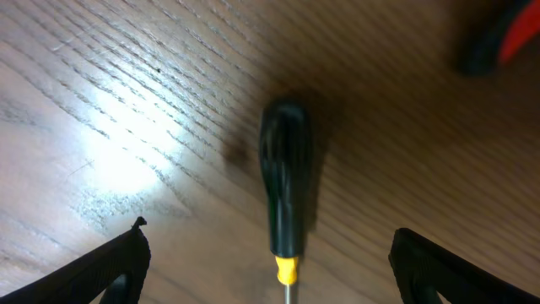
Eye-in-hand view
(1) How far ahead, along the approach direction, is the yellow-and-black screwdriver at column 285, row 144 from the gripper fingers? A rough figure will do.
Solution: 1 in.
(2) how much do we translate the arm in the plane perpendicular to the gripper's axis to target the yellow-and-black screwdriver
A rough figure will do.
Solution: 0 in to the right, 1 in up.
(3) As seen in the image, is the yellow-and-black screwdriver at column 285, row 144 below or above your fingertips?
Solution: Above.
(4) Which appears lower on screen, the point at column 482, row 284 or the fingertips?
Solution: The point at column 482, row 284.
